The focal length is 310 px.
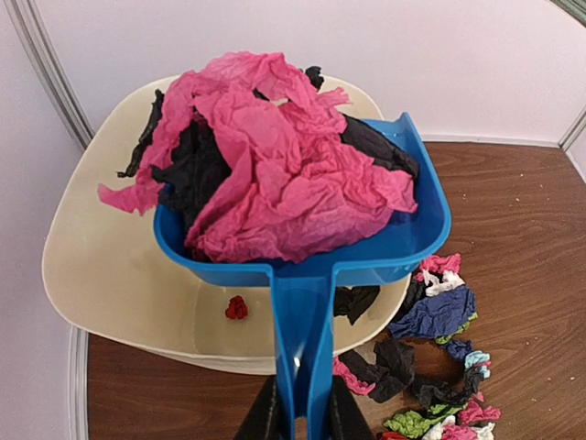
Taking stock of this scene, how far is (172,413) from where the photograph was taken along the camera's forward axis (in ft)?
1.024

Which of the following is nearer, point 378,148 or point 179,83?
point 179,83

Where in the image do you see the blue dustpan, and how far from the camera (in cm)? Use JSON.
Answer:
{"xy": [414, 240], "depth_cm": 12.7}

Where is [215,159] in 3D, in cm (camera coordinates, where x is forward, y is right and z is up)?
(11.0, -3.2, 2.6)

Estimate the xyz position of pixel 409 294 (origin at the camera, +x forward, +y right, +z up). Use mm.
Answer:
(379, 142, -85)

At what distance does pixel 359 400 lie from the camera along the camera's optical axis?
33.4 centimetres

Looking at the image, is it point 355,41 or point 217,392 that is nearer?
point 217,392

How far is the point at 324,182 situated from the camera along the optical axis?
0.119 metres

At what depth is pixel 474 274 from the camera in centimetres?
43.0

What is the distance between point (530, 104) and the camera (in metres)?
0.542

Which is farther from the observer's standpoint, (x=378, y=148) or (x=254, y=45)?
(x=254, y=45)

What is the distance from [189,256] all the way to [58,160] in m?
0.475

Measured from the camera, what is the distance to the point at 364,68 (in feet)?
1.510

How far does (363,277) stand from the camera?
0.102 metres

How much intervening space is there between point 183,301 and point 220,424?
0.526 feet

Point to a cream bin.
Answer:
[92,266]

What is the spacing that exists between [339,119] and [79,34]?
458mm

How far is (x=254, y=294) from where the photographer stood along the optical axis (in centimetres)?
38.9

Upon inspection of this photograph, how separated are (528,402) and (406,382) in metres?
0.236
